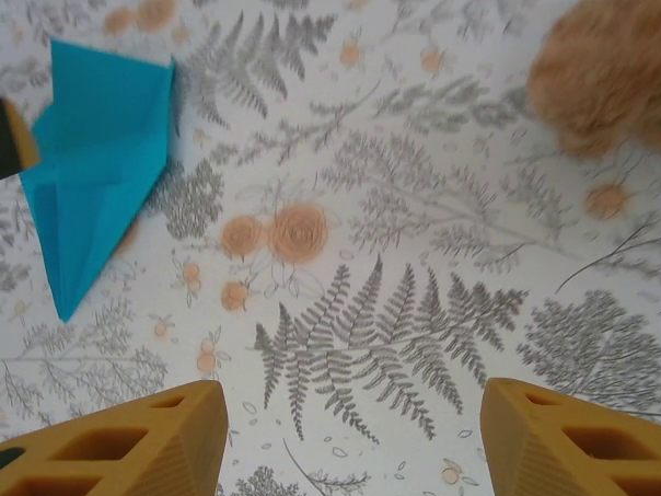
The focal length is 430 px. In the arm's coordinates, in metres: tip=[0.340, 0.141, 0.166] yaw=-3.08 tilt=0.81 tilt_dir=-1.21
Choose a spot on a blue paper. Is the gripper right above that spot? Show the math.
Blue paper: at (101, 135)
Where the gripper would land: (437, 388)
Error right in the picture: about -0.228 m
Error up in the picture: about 0.175 m
Picture right, in the arm's axes = (cos(yaw), sin(yaw)) = (cos(-3.08), sin(-3.08)) = (-0.998, -0.062)
Picture up, in the arm's axes = (-sin(yaw), cos(yaw)) = (0.062, -0.998)
Move = error right * picture right + error up * picture up = -0.228 * (-0.998, -0.062) + 0.175 * (0.062, -0.998) = (0.238, -0.161) m
Goal = tip + move = (0.340, 0.141) + (0.238, -0.161) = (0.578, -0.020) m
Distance to move = sqrt(0.238^2 + (-0.161)^2) = 0.287 m
Lined up (within 0.02 m)? 0.287 >= 0.02, so no
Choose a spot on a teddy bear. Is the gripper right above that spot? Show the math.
Teddy bear: at (614, 78)
Where the gripper would land: (437, 388)
Error right in the picture: about 0.088 m
Error up in the picture: about 0.121 m
Picture right, in the arm's axes = (cos(yaw), sin(yaw)) = (cos(-3.08), sin(-3.08)) = (-0.998, -0.062)
Picture up, in the arm's axes = (-sin(yaw), cos(yaw)) = (0.062, -0.998)
Move = error right * picture right + error up * picture up = 0.088 * (-0.998, -0.062) + 0.121 * (0.062, -0.998) = (-0.080, -0.126) m
Goal = tip + move = (0.340, 0.141) + (-0.080, -0.126) = (0.260, 0.015) m
Distance to move = sqrt((-0.080)^2 + (-0.126)^2) = 0.149 m
Lined up (within 0.02 m)? 0.149 >= 0.02, so no
